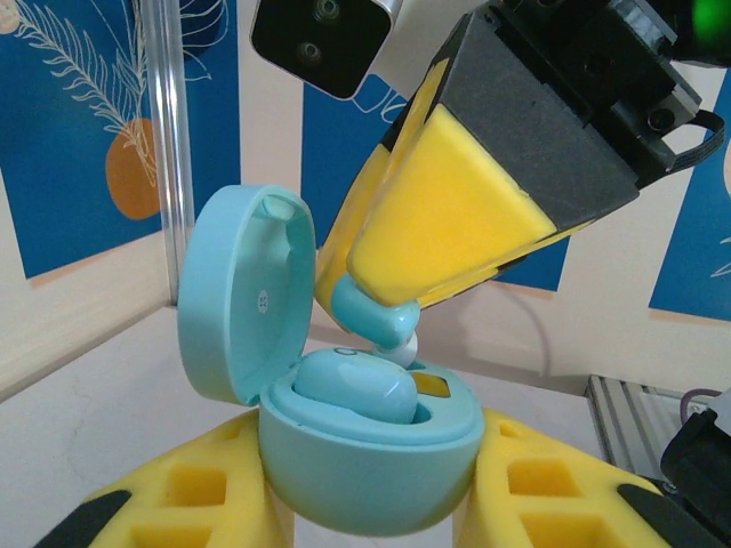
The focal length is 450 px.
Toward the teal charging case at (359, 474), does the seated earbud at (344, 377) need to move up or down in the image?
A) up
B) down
B)
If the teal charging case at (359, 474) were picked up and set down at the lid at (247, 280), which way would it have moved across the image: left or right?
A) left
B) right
A)
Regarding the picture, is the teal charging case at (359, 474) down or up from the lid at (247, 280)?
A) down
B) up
A)
